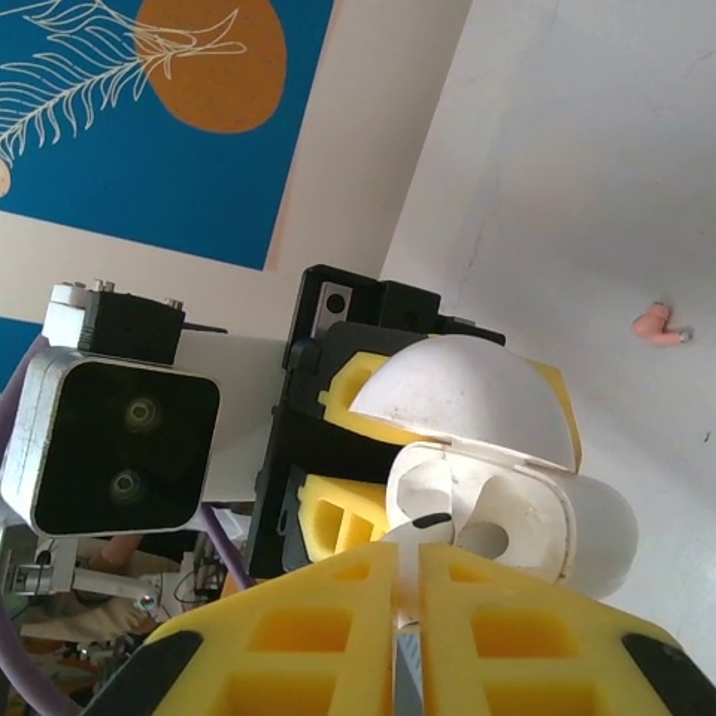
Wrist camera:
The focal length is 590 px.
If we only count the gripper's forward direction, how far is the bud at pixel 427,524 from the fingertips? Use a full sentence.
Depth-wise, along the approach, the bud at pixel 427,524 lies in front of the fingers by 0.4in.
